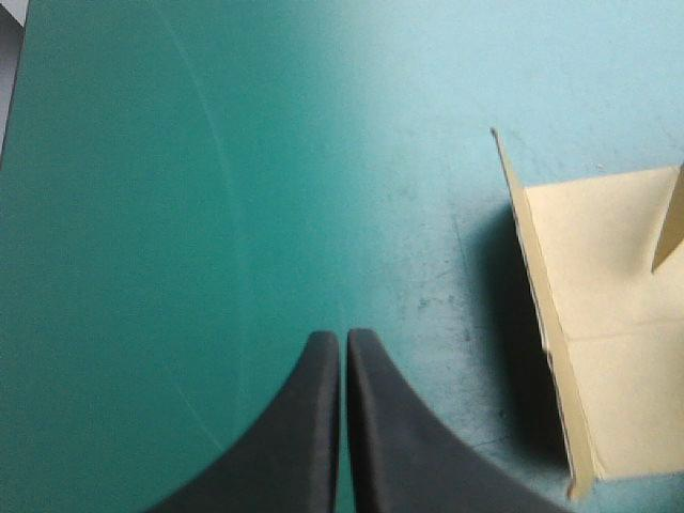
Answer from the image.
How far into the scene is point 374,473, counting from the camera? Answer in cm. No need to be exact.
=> Point 374,473 sits about 7 centimetres away.
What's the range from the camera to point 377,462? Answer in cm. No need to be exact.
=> Close to 7 centimetres.
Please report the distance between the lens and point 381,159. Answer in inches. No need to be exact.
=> Approximately 14 inches.
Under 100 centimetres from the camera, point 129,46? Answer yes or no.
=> yes
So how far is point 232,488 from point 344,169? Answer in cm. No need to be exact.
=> Estimated: 31 centimetres.
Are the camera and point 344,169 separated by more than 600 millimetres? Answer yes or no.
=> no
